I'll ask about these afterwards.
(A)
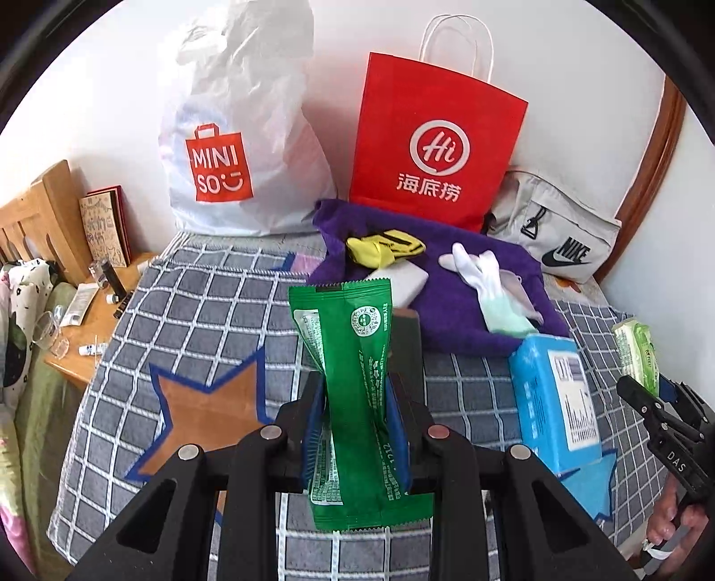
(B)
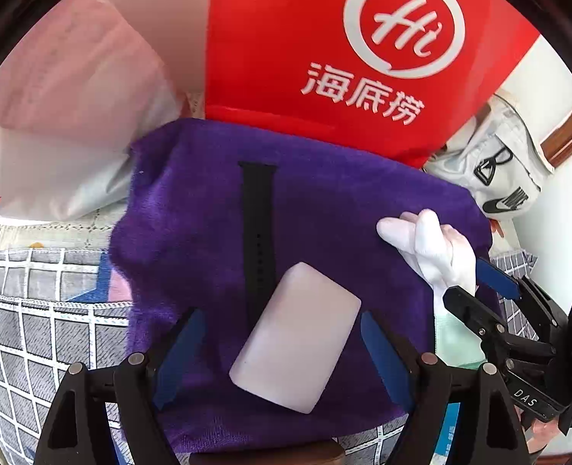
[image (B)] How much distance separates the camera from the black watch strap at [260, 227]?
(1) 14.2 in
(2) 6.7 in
(2)
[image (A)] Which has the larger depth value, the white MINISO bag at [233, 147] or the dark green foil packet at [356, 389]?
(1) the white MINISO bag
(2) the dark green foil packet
(1)
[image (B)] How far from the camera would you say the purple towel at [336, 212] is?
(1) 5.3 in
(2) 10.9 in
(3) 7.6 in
(3)
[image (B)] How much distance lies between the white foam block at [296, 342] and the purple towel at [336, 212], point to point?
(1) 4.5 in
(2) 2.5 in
(1)
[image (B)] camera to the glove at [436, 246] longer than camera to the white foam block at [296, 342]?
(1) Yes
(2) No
(1)
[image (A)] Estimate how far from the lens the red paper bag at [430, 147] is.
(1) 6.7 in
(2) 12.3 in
(2)
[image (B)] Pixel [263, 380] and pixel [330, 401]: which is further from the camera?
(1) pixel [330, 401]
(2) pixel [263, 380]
(1)
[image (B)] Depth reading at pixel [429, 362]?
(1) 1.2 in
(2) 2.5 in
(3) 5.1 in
(2)
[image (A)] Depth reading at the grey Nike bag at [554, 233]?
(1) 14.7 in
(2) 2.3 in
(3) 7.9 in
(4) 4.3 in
(1)
